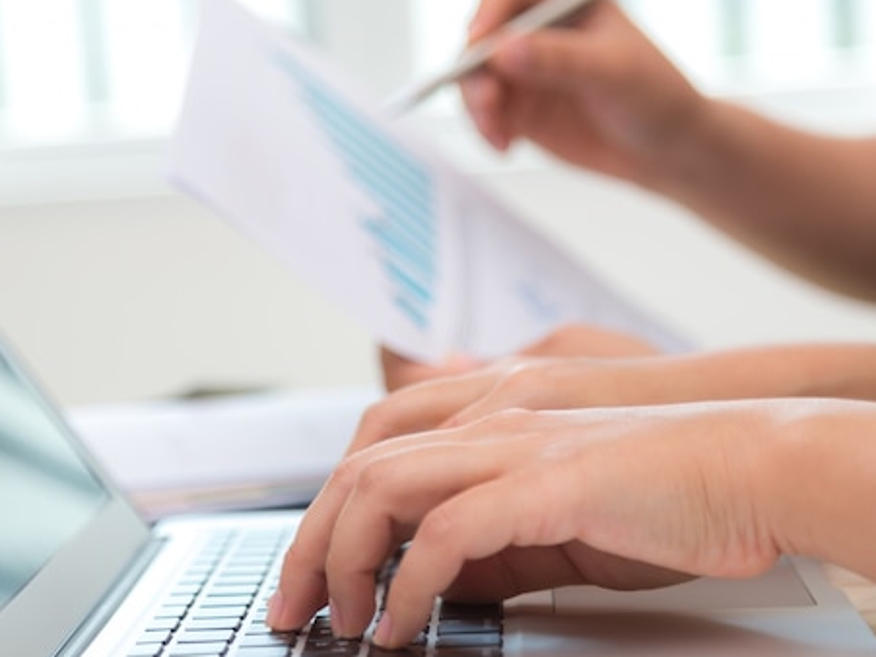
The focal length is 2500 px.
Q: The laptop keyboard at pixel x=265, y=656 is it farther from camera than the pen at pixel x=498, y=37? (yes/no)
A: no
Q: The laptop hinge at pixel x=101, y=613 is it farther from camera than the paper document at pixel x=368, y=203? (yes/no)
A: no
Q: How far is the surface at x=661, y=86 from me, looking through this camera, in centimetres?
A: 129.0 cm
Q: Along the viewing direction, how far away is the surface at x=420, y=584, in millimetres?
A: 768 mm
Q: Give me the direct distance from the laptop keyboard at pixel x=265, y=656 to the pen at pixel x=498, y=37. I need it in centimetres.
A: 56.3 cm
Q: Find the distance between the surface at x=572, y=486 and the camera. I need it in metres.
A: 0.767 m
